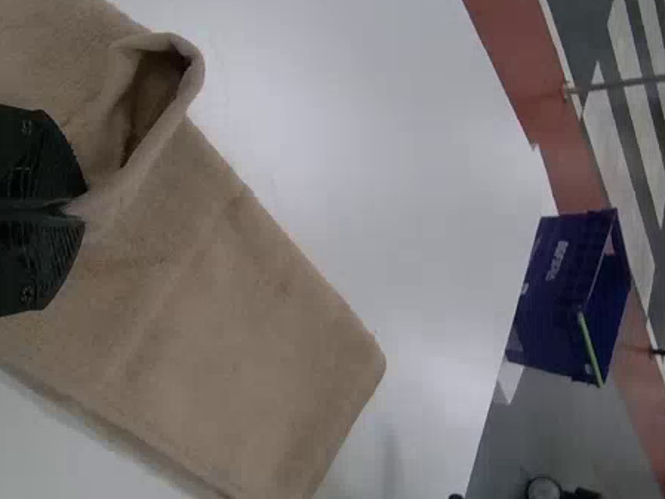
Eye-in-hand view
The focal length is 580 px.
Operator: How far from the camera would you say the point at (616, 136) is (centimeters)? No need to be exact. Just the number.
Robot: 437
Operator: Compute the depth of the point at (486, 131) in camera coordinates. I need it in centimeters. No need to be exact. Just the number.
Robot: 68
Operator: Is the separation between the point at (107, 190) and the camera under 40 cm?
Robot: yes
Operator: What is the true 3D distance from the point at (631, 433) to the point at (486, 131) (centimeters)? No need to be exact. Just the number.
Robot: 476
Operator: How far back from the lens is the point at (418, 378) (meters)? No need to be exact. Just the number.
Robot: 0.58
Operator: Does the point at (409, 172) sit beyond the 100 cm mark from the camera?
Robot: no
